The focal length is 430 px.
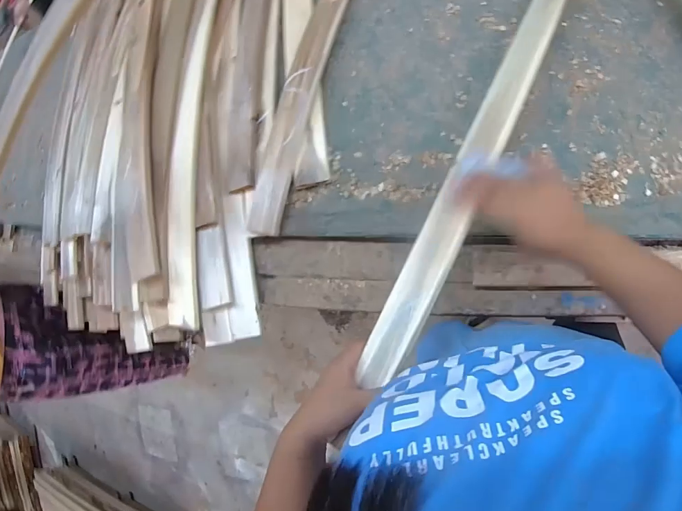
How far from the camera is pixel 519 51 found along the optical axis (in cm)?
50.2

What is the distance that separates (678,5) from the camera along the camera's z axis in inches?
19.55

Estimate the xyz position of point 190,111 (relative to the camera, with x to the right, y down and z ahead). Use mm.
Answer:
(-276, -245, 694)

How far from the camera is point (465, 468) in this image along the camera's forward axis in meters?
0.22

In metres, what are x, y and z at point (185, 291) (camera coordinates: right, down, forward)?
(-0.249, 0.059, 0.644)

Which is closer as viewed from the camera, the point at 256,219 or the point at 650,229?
the point at 650,229

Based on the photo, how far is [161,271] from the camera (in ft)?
2.10

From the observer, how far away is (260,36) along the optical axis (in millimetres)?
727

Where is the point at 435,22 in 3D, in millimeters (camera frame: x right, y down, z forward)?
(149, -402, 641)

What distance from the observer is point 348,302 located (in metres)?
0.66

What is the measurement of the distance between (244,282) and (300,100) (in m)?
0.30

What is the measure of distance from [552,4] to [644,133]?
9.81 inches

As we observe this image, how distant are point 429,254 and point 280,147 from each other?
1.069 ft

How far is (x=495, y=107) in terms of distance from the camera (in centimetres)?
48.4

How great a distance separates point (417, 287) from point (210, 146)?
44.4 centimetres

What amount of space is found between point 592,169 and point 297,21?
0.58m

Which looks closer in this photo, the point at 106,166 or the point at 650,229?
the point at 650,229

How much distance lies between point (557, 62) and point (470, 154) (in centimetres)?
27.9

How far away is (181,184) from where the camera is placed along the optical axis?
671 millimetres

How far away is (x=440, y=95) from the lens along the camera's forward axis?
622mm
